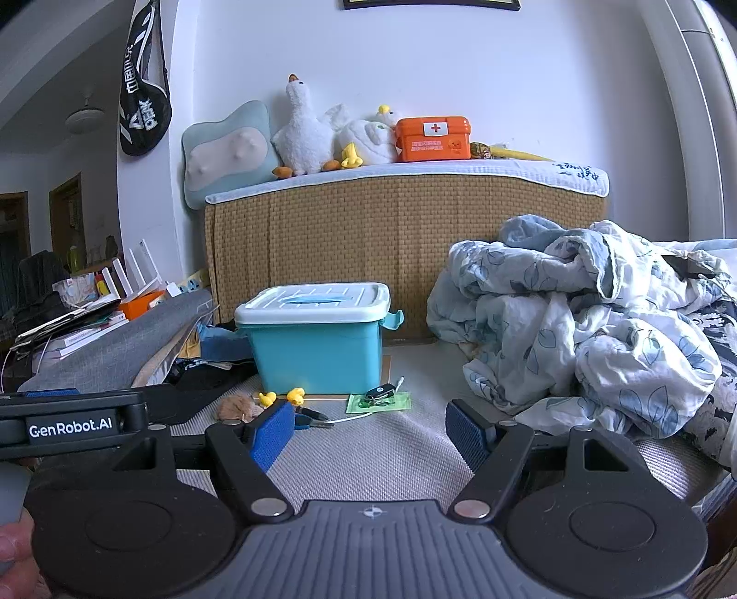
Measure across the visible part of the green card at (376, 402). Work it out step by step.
True span ≈ 10.5 cm
Edges: (347, 404), (410, 400)
Span in pixels = √((410 - 347)² + (404 - 400)²) = 63 px
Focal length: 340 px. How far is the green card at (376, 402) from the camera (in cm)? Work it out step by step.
Distance from the camera = focal length · true span / span in pixels = 340 · 10.5 / 63 = 56.7 cm
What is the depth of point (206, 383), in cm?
63.7
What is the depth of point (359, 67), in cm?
83.5
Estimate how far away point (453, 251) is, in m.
0.693
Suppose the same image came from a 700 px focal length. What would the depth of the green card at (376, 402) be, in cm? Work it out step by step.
Distance from the camera = focal length · true span / span in pixels = 700 · 10.5 / 63 = 116.7 cm
